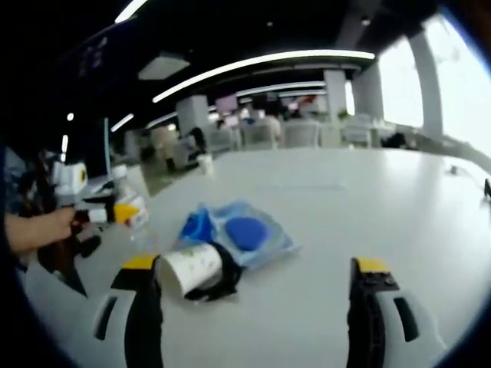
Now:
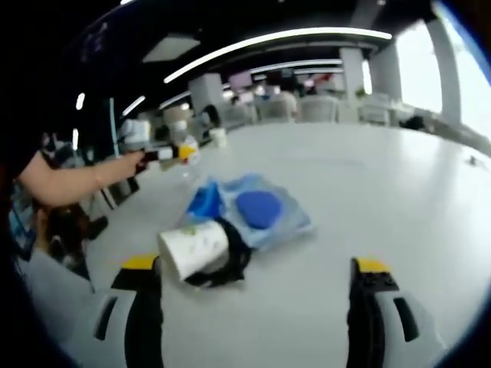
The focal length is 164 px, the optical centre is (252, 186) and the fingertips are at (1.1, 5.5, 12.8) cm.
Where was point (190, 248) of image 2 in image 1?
[190, 267]
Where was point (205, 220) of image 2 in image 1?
[200, 243]
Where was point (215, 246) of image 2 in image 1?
[210, 265]
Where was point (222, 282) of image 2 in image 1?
[218, 296]
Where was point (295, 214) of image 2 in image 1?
[279, 237]
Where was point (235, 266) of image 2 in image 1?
[228, 282]
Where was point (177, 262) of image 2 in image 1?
[180, 279]
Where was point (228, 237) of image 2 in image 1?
[221, 257]
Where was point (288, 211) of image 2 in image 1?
[272, 234]
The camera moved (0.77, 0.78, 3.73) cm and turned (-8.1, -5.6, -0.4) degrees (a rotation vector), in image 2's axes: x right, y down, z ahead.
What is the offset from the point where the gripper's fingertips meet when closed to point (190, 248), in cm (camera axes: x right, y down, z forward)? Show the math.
In image 1: (190, 267)
Lens distortion: too large to triangulate
Estimated depth ≈ 16.8 cm
Right of the camera ≈ -7.2 cm
Down from the camera ≈ 7.0 cm
Offset = (right, down, depth) - fingertips = (-7.2, 7.0, 16.8) - (1.1, 5.5, 12.8) = (-8.3, 1.5, 4.0) cm
Is that point where the fingertips would close? no
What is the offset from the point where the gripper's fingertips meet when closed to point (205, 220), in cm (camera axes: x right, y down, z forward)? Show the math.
In image 1: (200, 243)
Lens distortion: too large to triangulate
Estimated depth ≈ 26.1 cm
Right of the camera ≈ -7.9 cm
Down from the camera ≈ 5.6 cm
Offset = (right, down, depth) - fingertips = (-7.9, 5.6, 26.1) - (1.1, 5.5, 12.8) = (-9.0, 0.1, 13.3) cm
Is that point where the fingertips would close? no
